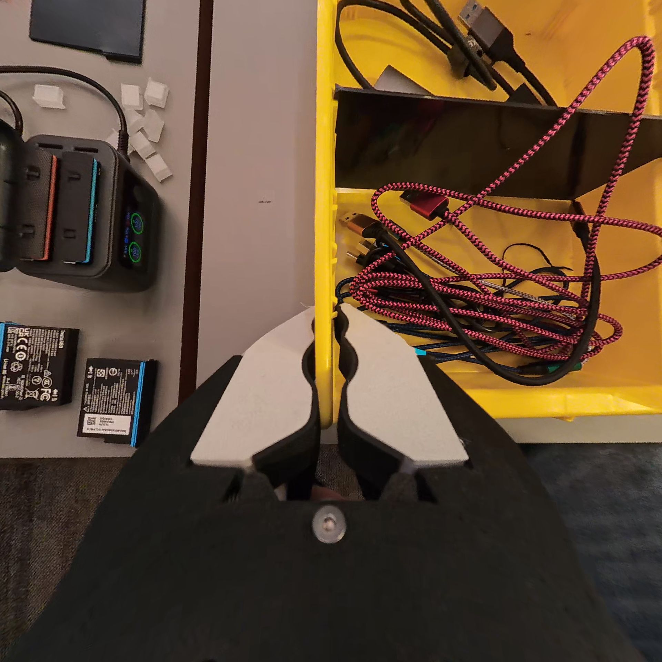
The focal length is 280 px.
How far is the dark charging case at (89,208) from where the picture was taken? No need to be exact.
=> 0.14 m.
How far is the yellow bin at (324,143) from where the picture was taken? No need to be exact.
=> 0.10 m.
How far is the black divider at (465,143) from where the picture was taken? No need to be exact.
=> 0.15 m.
How far is the red connector at (428,206) from where the picture was taken? No need to be exact.
=> 0.16 m.
